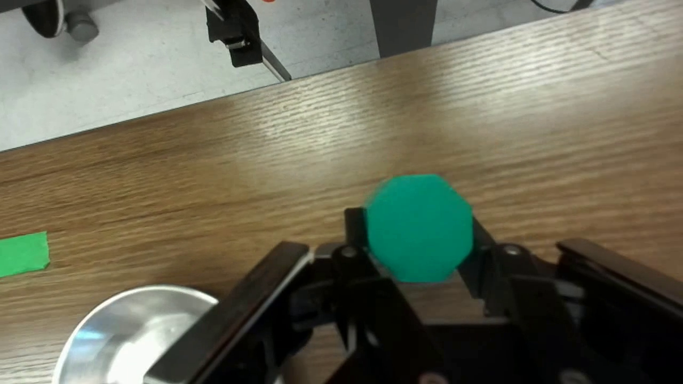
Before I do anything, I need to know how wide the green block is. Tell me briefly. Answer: For the green block, the width is 37 mm.
